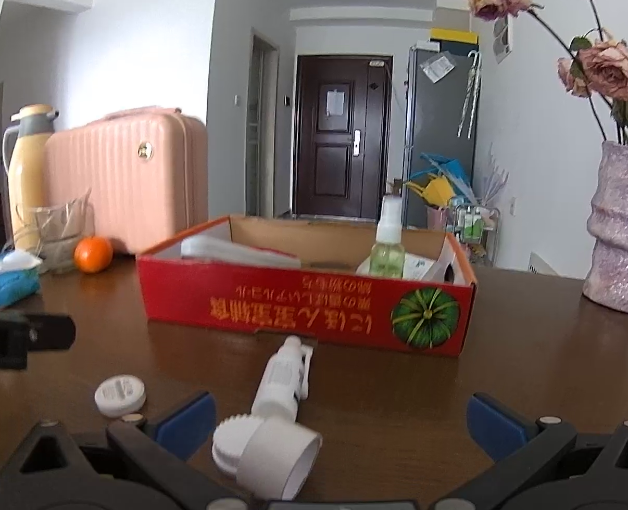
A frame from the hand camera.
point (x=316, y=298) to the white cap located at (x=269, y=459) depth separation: 17 cm
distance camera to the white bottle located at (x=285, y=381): 24 cm
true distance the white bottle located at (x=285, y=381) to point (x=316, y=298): 10 cm
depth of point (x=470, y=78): 259 cm
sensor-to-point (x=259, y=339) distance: 35 cm
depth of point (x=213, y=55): 261 cm
